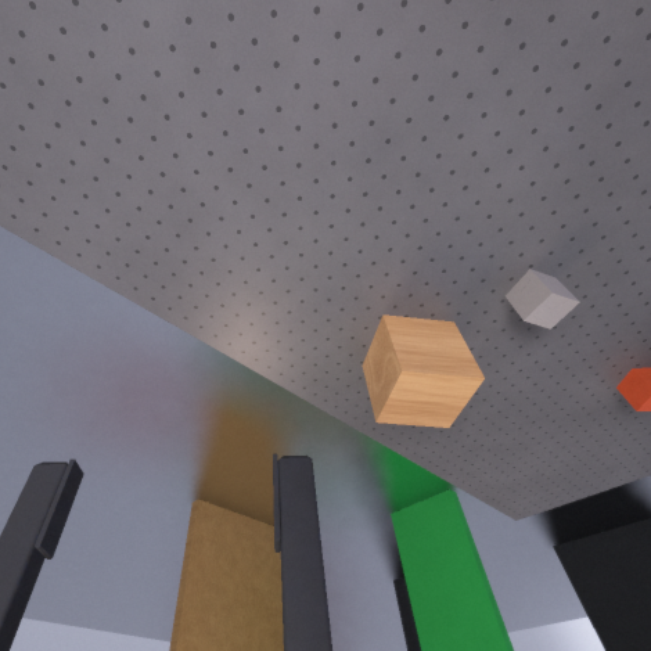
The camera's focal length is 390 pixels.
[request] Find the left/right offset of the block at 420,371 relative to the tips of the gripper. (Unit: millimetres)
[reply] 118 millimetres to the right
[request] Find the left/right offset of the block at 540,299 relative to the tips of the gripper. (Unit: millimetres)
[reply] 187 millimetres to the right
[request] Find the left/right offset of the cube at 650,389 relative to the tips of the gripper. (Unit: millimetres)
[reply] 304 millimetres to the right
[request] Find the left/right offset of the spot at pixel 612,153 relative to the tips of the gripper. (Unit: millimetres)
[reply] 202 millimetres to the right
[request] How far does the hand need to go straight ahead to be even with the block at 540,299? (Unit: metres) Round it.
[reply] 0.10 metres
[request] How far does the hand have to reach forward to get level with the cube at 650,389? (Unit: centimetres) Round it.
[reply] 10 centimetres
